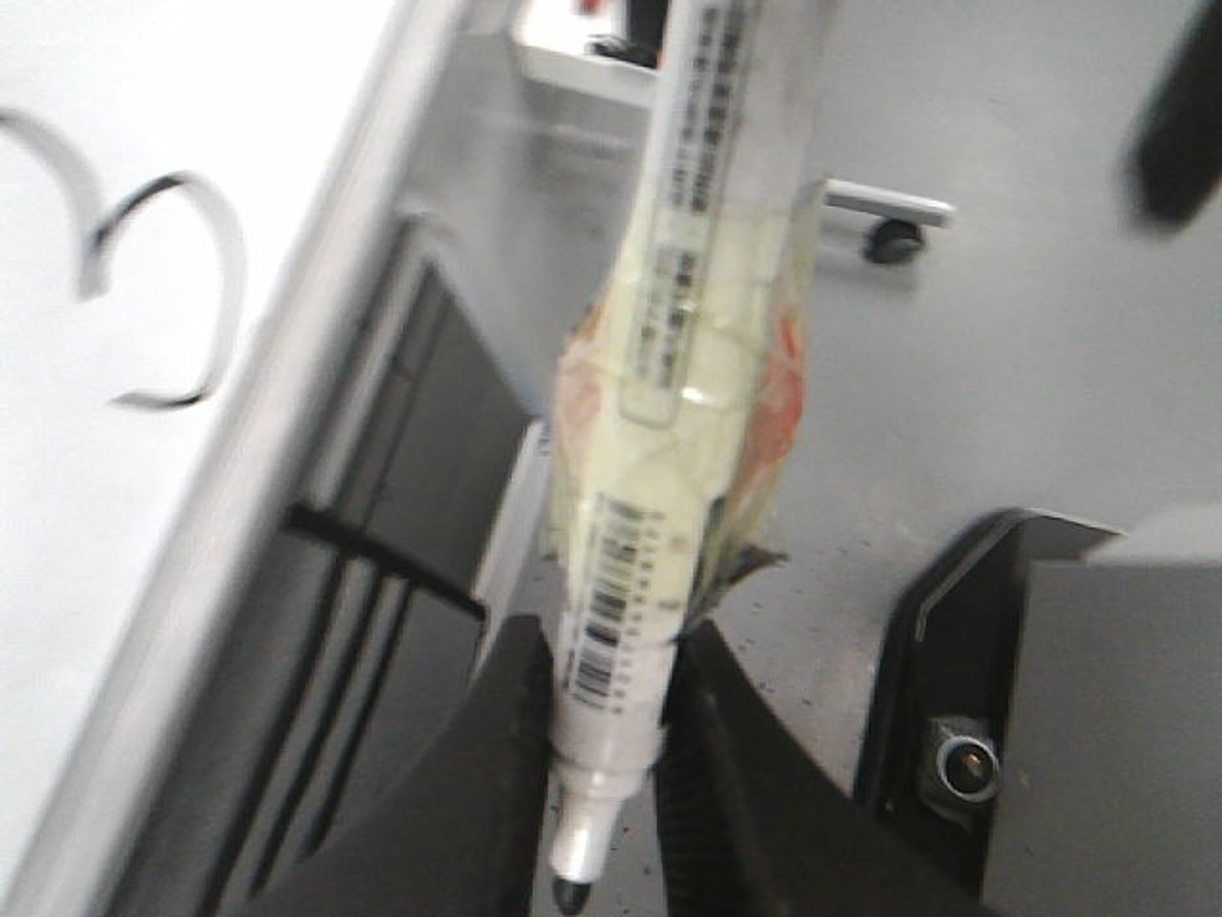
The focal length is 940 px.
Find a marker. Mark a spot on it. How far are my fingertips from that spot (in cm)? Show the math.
Where the fingertips would meet: at (608, 688), depth ≈ 11.6 cm
Marker: at (680, 373), depth ≈ 8.7 cm
Forward = object depth - fingertip depth = 8.7 - 11.6 = -2.9 cm
Right of the fingertips ≈ 0.7 cm
Down from the fingertips ≈ -3.7 cm
Total distance = √(forward² + right² + down²) = √((-2.9)² + 0.7² + (-3.7)²) = 4.8 cm
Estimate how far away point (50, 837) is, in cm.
22.4
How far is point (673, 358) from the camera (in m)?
0.087
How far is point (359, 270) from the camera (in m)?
0.278
